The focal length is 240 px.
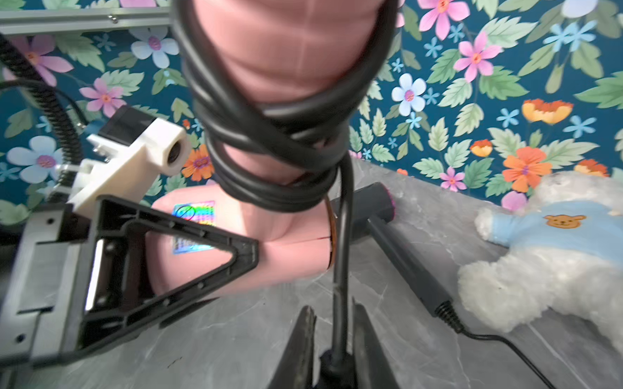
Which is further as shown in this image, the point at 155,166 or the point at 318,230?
the point at 155,166

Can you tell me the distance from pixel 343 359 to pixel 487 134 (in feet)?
1.693

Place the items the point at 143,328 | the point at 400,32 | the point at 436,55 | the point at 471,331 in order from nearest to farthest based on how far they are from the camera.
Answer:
the point at 143,328
the point at 471,331
the point at 436,55
the point at 400,32

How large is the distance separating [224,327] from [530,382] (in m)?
0.364

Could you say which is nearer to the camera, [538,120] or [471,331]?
[471,331]

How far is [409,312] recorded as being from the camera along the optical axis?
0.318 metres

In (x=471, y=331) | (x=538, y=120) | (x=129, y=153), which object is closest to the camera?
(x=129, y=153)

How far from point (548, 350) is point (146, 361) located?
48.5 centimetres

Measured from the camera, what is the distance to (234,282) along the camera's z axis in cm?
14.5

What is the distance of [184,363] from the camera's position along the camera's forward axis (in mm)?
321

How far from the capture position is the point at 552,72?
33.0 cm

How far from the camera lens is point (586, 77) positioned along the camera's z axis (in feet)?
1.004

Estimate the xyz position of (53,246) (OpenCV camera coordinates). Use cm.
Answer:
(-12.6, 2.3, 12.7)

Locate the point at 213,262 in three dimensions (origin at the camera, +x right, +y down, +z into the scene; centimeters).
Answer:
(-5.5, 3.6, 13.9)

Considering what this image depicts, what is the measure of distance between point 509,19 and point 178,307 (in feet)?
1.772

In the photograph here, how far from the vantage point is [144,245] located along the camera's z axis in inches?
5.54

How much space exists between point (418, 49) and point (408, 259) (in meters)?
0.400

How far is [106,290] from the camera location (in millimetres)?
122

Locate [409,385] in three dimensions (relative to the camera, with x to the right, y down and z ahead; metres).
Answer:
(0.106, 0.191, 0.257)

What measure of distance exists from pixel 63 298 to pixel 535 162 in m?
0.586

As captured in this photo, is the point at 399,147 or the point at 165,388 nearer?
the point at 165,388

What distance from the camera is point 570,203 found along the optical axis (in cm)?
29.9

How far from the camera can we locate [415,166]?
1.912ft
